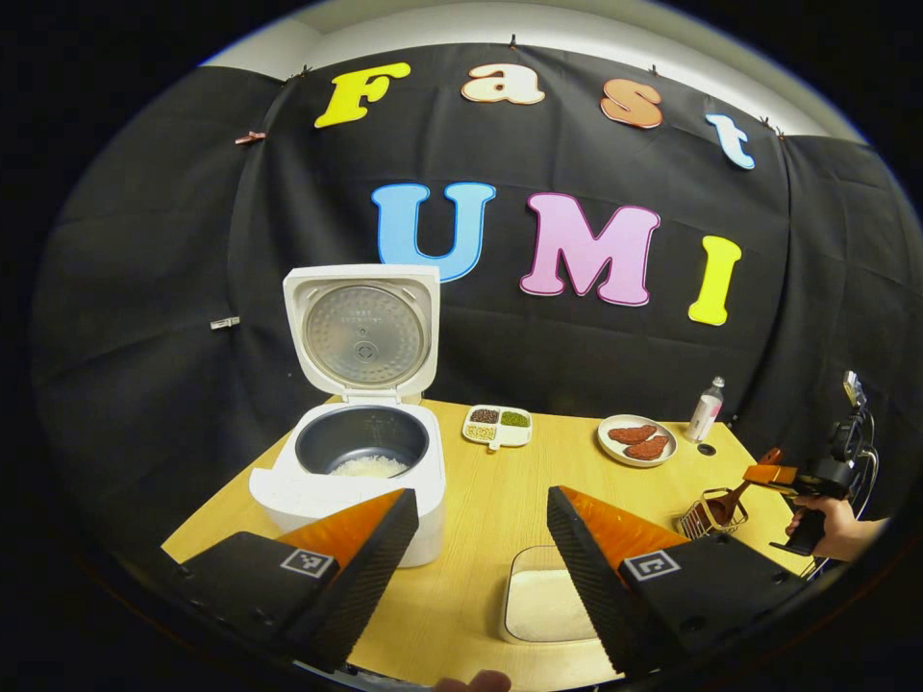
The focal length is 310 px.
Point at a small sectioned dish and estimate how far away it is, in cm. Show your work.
Location: (498, 426)
Edges: (463, 423), (530, 431)
Size in the image = √((530 - 463)² + (431 - 423)²) = 67 px
Real size ≈ 15.7 cm
Depth = focal length × real size / size in the image = 310 × 15.7 / 67 = 72.6 cm
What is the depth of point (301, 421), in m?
0.427
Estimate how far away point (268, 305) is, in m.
0.783
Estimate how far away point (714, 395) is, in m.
0.590
